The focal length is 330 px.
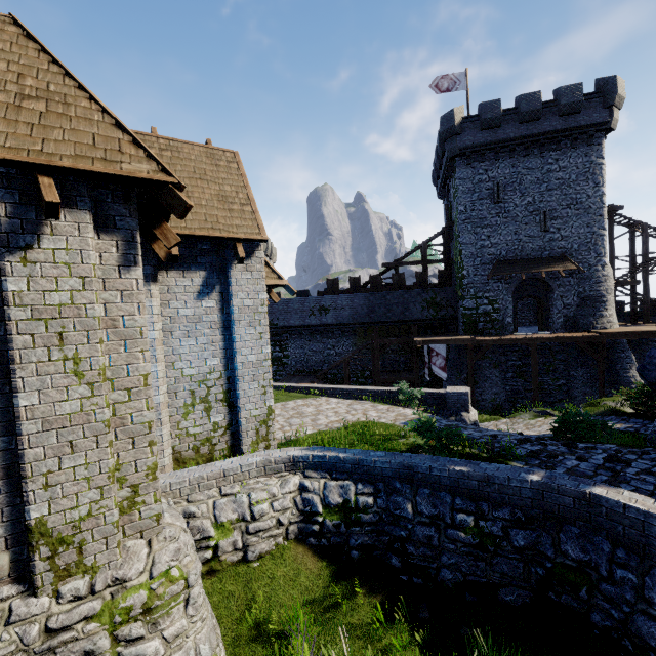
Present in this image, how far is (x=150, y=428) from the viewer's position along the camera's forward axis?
5180 mm

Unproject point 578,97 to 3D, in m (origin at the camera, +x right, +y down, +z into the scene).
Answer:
(17.10, -15.70, 22.38)

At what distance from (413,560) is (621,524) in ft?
11.6

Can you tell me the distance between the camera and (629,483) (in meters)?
6.73

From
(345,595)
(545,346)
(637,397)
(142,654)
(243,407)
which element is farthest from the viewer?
(545,346)

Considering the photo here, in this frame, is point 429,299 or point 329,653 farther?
point 429,299

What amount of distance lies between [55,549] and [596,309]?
30121 mm

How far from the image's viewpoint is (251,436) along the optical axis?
887 cm

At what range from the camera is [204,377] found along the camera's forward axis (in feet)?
27.7

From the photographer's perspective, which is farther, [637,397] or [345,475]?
[637,397]

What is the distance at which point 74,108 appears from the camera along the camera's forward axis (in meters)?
4.92

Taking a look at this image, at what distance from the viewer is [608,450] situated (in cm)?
838

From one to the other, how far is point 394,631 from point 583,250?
27.1 m

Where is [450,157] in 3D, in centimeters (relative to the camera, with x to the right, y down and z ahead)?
(950, -1324, 2544)

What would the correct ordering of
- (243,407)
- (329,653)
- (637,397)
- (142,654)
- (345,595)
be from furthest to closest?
(637,397) > (243,407) > (345,595) > (329,653) > (142,654)

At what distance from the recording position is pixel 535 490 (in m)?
5.95

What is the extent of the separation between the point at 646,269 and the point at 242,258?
109 feet

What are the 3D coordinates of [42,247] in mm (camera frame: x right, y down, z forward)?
(-3774, -1064, 4336)

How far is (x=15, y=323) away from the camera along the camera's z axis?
421 cm

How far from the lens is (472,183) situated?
25.2 metres

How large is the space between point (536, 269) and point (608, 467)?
66.3 feet

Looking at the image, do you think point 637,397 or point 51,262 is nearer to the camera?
point 51,262

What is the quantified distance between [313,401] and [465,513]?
9065 millimetres
